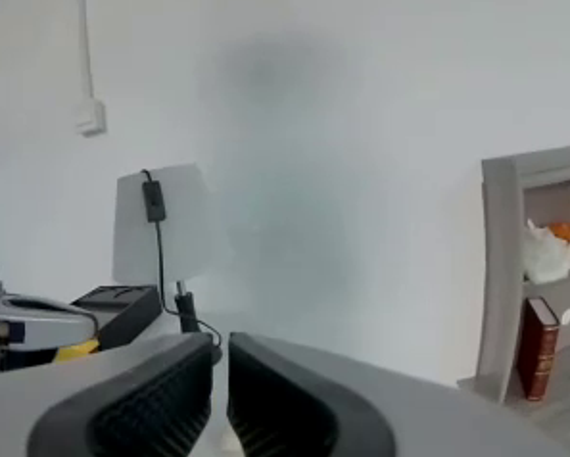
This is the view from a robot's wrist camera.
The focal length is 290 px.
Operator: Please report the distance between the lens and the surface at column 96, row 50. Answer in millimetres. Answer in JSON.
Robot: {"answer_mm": 647}
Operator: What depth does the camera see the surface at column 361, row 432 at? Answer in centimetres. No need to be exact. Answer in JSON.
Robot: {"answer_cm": 5}
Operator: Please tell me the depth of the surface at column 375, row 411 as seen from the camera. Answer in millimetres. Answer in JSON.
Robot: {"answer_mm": 61}
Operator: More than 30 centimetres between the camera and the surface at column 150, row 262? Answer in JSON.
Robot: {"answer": true}
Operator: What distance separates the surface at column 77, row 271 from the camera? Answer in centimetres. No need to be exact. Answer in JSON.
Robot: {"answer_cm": 78}
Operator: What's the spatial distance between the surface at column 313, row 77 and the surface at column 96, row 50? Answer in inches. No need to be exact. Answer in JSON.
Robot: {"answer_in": 26}
